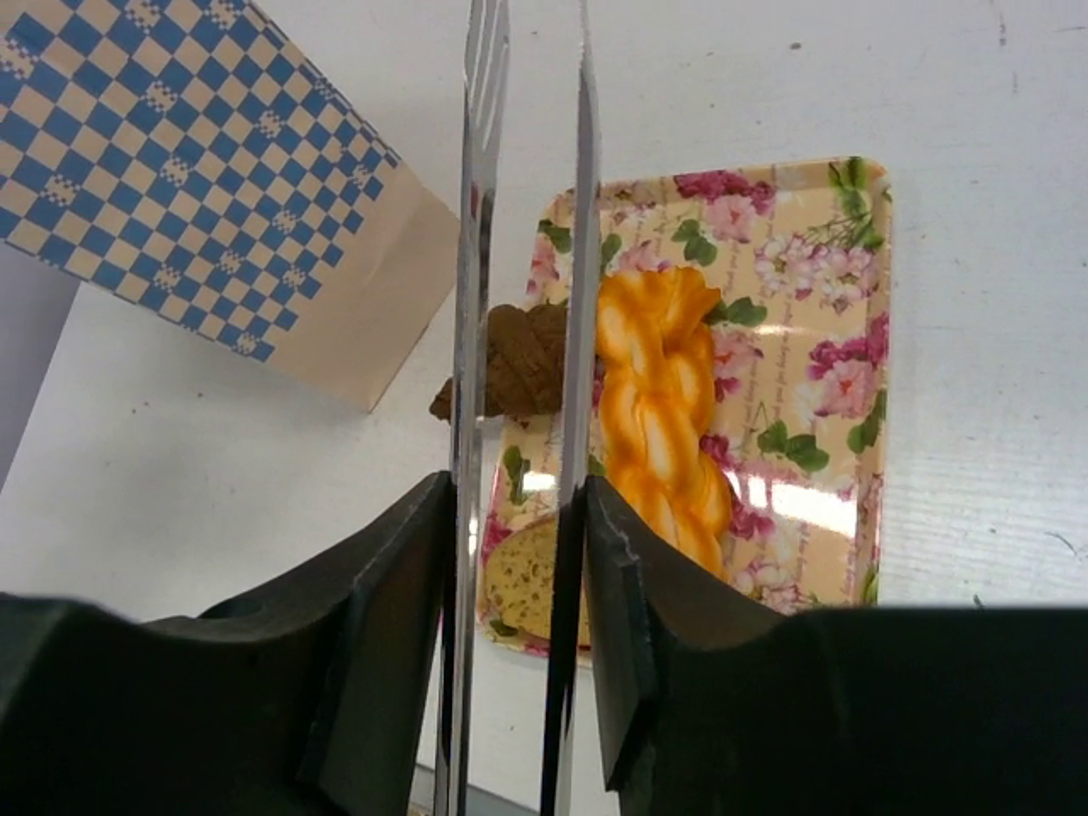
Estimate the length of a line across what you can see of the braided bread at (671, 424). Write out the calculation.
Actual size ≈ 5.7 cm
Edge pixels: (603, 428), (711, 422)
Apparent size = √((711 − 603)² + (428 − 422)²) = 108 px
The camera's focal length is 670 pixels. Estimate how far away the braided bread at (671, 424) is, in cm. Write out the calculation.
Distance from the camera = focal length × actual size ÷ apparent size = 670 × 5.7 ÷ 108 = 35.4 cm
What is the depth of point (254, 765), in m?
0.057
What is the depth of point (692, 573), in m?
0.091
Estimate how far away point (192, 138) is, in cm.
31.3
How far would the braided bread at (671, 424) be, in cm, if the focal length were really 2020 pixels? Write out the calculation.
Distance from the camera = focal length × actual size ÷ apparent size = 2020 × 5.7 ÷ 108 = 106.6 cm
